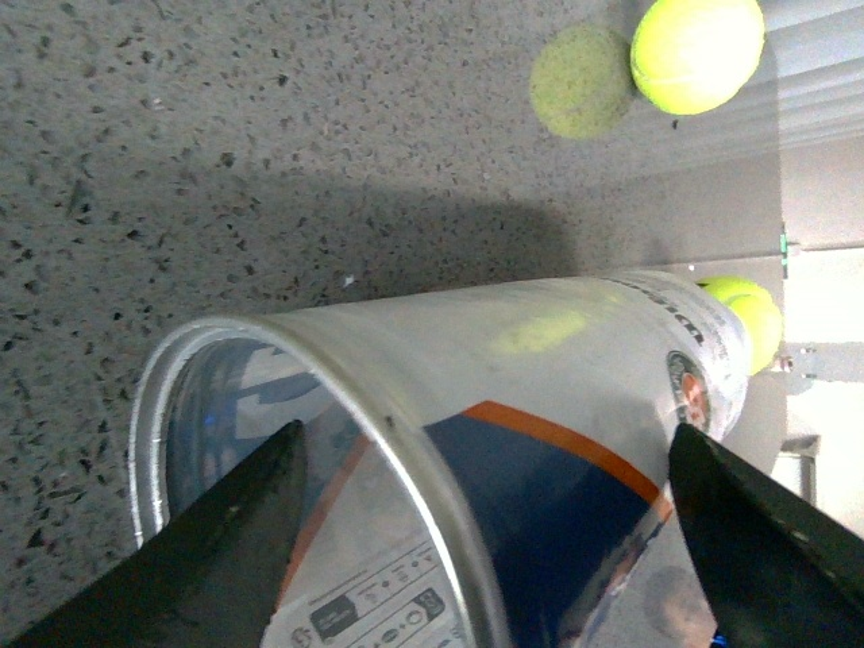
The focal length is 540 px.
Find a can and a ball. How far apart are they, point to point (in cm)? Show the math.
Can: at (490, 424), depth: about 7.5 cm
Ball: at (697, 47), depth: about 27.1 cm
Difference across the image: about 20.2 cm
Depth difference = 27.1 - 7.5 = 19.6 cm
Total distance = sqrt(difference across the image^2 + depth difference^2) = sqrt(20.2^2 + 19.6^2) = 28.1 cm
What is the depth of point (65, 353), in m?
0.087
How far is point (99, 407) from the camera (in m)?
0.091
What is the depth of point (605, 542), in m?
0.082
